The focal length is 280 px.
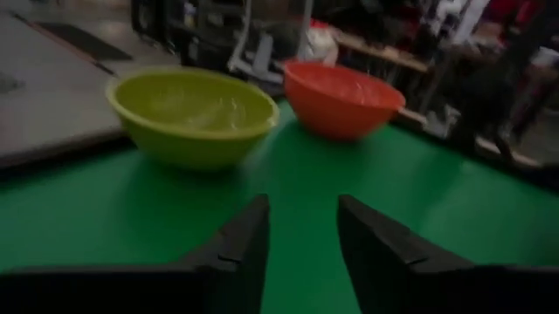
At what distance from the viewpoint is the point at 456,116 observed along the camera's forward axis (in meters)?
0.60

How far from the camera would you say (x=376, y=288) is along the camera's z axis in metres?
0.07

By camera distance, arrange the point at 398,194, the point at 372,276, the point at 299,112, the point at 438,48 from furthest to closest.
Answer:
the point at 438,48 → the point at 299,112 → the point at 398,194 → the point at 372,276

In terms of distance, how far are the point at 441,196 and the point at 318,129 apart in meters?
0.22

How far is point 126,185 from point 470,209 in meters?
0.46

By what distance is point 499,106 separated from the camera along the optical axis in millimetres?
538

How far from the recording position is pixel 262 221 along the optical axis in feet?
0.29

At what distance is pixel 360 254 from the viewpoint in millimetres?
82

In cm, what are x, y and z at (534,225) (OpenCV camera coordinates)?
(37.6, 9.8, 41.7)

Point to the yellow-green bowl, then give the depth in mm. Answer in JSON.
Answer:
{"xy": [193, 114], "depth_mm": 392}

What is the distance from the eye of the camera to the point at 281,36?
192.7cm

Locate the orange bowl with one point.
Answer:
(341, 97)

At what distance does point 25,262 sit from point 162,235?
9.5 cm

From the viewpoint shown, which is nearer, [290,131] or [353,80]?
[290,131]

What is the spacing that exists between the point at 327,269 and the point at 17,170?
1.056ft

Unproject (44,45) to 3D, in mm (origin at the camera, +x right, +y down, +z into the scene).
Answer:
(-2381, -1149, 2817)

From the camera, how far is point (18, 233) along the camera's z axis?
22.6 cm

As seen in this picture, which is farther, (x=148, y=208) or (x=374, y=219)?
(x=148, y=208)

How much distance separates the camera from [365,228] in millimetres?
77
